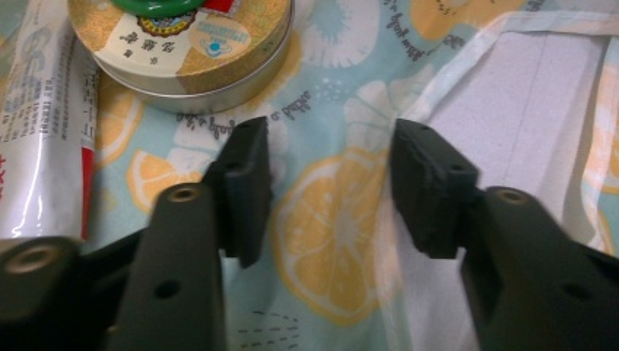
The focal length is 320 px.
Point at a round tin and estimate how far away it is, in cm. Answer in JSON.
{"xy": [199, 60], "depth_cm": 9.4}
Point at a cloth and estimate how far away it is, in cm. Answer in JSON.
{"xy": [383, 54], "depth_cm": 12.3}
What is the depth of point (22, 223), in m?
0.08
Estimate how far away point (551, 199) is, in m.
0.11
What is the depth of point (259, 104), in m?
0.11
